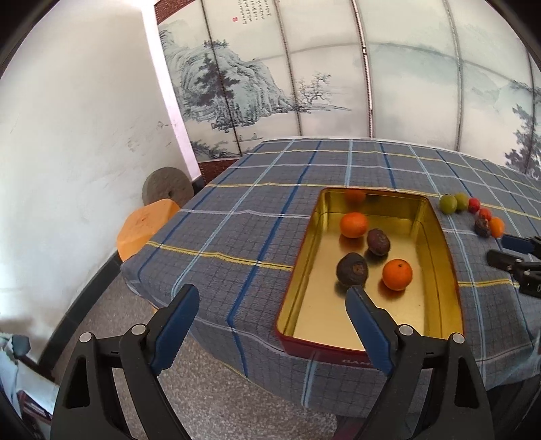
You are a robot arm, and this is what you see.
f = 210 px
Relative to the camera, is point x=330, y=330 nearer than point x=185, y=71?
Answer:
Yes.
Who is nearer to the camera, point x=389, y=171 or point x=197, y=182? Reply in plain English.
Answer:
Point x=389, y=171 sits closer.
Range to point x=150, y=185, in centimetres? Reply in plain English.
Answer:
Depth: 137 centimeters.
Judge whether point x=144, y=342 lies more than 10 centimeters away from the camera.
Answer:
No.
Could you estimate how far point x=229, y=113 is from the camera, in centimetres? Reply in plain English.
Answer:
Close to 131 centimeters.
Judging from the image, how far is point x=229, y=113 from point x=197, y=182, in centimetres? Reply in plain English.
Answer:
Just about 78 centimeters.
